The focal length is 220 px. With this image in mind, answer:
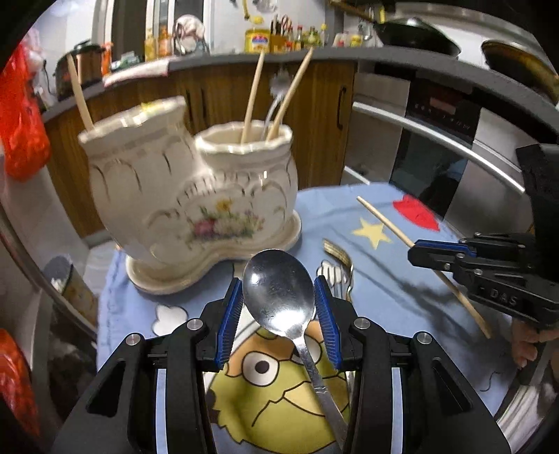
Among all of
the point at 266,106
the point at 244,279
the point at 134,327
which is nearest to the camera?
the point at 244,279

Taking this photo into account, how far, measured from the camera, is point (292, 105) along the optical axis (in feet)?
2.797

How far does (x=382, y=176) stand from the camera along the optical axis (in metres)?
0.568

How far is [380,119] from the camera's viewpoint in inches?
19.29

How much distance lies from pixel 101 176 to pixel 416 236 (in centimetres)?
32.9

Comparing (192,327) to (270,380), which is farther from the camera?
(270,380)

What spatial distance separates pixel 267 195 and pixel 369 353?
0.124 metres

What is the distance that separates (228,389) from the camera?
0.120m

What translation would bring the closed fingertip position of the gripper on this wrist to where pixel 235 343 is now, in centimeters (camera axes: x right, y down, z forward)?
(-3.5, 5.3, 1.9)

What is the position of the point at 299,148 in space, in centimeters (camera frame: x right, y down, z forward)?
(8.9, -37.5, 92.7)

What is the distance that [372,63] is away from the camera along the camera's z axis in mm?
486

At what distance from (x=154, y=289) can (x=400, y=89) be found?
0.624 m

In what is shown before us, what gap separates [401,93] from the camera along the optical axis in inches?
15.62

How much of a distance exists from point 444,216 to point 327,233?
38.8 cm

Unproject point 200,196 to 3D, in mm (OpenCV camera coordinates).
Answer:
(-55, -23, 140)

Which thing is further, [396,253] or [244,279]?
[396,253]

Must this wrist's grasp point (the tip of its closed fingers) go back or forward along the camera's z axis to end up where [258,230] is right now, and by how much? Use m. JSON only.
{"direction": "forward", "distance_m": 0.045}

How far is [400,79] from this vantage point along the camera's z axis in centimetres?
37.8

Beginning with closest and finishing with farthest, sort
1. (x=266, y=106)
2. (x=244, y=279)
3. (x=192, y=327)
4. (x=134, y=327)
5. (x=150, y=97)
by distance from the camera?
(x=192, y=327)
(x=244, y=279)
(x=134, y=327)
(x=150, y=97)
(x=266, y=106)

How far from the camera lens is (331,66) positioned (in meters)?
0.559

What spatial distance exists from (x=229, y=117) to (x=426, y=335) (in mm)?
1027

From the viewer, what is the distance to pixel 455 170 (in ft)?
1.149

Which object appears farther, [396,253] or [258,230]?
[396,253]

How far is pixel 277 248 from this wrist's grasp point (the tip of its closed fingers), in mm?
72

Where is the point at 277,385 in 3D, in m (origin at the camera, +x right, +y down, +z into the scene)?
(-0.002, 0.110, 0.125)

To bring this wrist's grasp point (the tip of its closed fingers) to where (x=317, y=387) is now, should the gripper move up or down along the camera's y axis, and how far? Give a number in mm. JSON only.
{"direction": "down", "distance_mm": 48}

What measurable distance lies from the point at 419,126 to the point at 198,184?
47.1 cm
